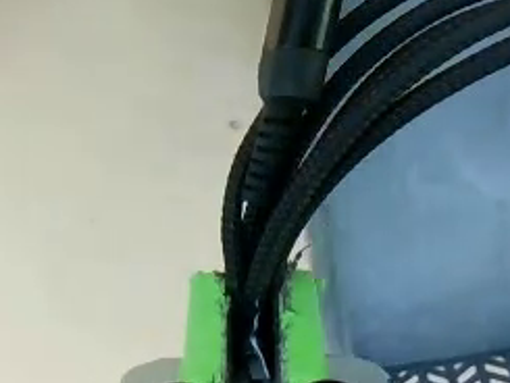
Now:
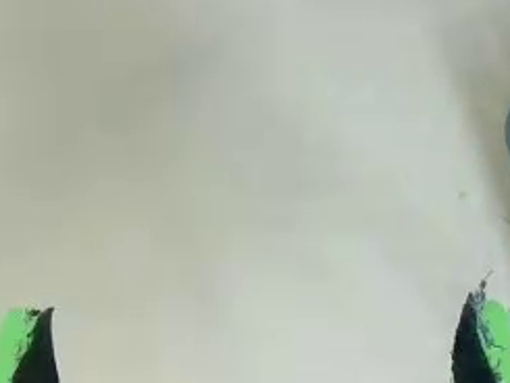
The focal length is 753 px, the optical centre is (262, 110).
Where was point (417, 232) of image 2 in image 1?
out of view
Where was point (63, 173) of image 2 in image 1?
out of view
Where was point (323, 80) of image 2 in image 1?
out of view
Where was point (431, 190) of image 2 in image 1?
out of view
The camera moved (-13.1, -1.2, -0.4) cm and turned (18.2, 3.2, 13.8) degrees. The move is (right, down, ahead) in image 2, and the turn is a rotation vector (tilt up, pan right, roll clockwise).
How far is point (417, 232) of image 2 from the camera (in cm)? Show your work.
Match in image 1: out of view, so can't triangulate
Depth ≈ 32.6 cm
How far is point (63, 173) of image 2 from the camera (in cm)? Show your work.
Match in image 1: out of view, so can't triangulate
Depth ≈ 31.0 cm
